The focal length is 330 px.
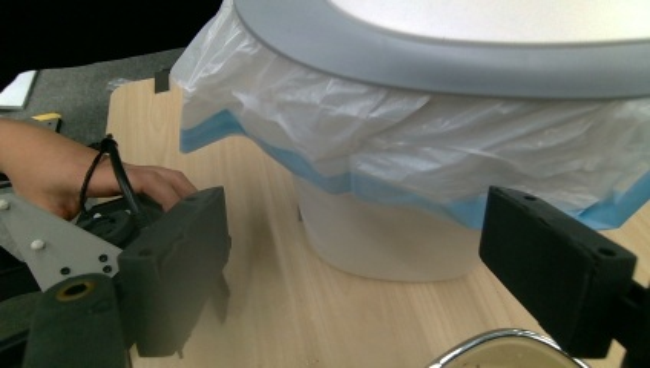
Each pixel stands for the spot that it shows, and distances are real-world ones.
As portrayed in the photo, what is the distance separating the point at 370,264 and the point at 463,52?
0.693 ft

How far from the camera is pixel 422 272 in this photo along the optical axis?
0.28 meters

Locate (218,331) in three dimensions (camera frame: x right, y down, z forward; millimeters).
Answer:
(-92, 129, 291)

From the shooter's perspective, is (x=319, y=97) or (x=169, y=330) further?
(x=319, y=97)

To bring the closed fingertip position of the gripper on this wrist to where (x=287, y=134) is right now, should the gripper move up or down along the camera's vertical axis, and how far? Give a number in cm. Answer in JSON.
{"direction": "up", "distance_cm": 2.9}

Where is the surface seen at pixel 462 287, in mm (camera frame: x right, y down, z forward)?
(128, 95, 307)

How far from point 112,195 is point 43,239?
6.4cm

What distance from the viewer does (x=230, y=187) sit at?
0.38 meters

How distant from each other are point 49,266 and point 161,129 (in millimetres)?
266

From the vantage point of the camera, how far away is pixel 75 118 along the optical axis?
1350 millimetres

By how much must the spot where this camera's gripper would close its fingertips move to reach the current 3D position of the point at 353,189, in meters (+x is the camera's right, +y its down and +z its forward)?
(0.005, -0.006, 0.046)

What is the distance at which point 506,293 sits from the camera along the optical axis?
0.993ft

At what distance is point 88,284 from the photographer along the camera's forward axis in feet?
0.20

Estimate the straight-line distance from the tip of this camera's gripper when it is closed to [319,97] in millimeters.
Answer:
40

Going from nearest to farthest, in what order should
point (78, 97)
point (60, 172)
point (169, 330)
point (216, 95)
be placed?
1. point (169, 330)
2. point (216, 95)
3. point (60, 172)
4. point (78, 97)

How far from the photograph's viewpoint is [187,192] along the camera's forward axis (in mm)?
269

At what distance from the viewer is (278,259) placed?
0.33 metres

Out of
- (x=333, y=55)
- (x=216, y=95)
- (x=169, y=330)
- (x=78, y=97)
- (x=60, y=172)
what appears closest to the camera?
(x=169, y=330)

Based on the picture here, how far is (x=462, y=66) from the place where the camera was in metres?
0.10

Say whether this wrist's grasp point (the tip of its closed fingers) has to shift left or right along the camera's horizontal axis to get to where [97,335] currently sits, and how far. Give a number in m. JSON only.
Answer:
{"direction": "left", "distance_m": 0.044}

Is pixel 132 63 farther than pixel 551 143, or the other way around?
pixel 132 63

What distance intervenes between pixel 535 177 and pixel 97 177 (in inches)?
10.75

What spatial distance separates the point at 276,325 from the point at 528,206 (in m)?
0.26

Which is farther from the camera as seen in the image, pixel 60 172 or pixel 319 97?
pixel 60 172

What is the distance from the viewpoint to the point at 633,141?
0.358 feet

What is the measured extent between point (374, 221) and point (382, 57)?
0.13 metres

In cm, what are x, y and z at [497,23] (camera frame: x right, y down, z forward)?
(5.4, -5.0, 10.3)
